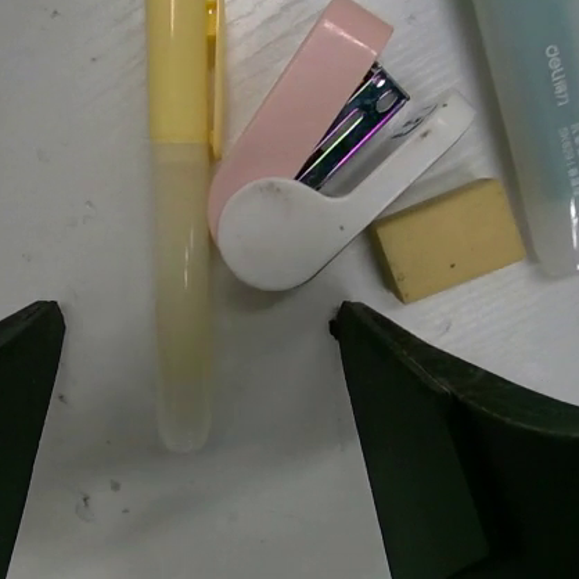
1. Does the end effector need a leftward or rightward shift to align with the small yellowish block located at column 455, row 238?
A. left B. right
B
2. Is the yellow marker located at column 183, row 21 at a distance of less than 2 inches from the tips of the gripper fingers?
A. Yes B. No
B
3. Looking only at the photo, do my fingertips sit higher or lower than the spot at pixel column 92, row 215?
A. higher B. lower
B
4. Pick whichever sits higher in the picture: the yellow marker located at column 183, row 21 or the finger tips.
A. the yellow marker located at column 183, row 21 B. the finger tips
A
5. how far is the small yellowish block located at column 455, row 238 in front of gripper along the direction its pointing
0.005 metres
